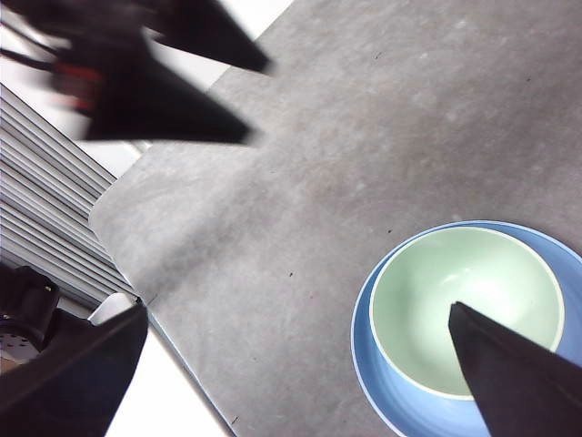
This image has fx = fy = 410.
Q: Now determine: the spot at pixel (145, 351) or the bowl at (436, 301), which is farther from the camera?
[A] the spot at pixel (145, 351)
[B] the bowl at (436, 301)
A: A
